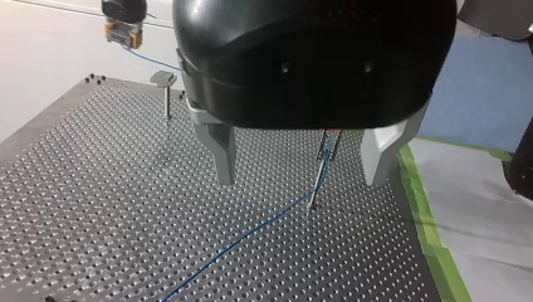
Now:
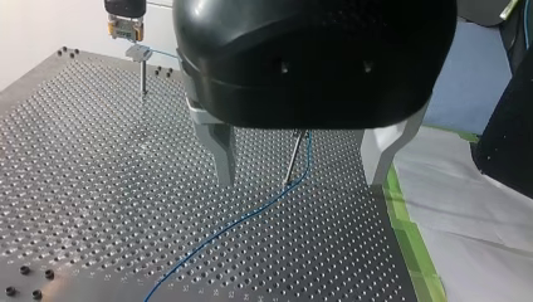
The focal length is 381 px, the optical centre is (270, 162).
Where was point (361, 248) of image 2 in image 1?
[391, 276]
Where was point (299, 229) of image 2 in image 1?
[325, 256]
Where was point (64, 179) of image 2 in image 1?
[90, 206]
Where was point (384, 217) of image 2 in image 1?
[414, 242]
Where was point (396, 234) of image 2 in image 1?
[428, 261]
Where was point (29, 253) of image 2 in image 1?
[54, 283]
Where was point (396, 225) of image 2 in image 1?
[427, 251]
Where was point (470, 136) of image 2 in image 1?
[502, 154]
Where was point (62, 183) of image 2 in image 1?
[87, 210]
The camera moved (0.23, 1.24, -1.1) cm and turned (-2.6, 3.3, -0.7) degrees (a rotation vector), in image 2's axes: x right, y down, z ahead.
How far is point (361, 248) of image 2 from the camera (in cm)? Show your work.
Match in image 1: (391, 276)
Lens distortion: small
Corrected for the turn = (391, 276) rotated by (2.6, -3.3, 0.7) degrees = (365, 257)
Disparity in y = 257 - 248 = 9 px, too small to triangulate
Estimated depth ≈ 62.8 cm
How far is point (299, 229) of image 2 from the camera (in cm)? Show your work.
Match in image 1: (325, 256)
Lens distortion: small
Corrected for the turn = (325, 256) rotated by (2.6, -3.3, 0.7) degrees = (301, 238)
Disparity in y = 238 - 229 = 9 px, too small to triangulate
Estimated depth ≈ 63.4 cm
